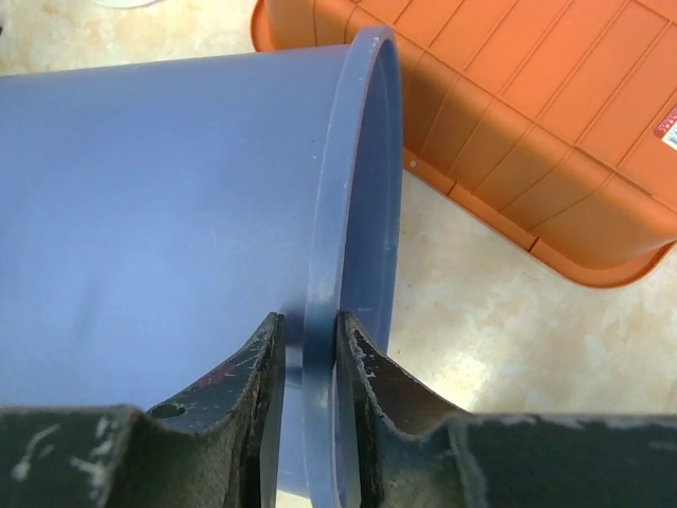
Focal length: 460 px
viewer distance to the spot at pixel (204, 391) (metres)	0.082
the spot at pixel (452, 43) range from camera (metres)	0.273
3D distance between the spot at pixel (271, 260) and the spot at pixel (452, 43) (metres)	0.202
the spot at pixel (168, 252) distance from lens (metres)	0.154
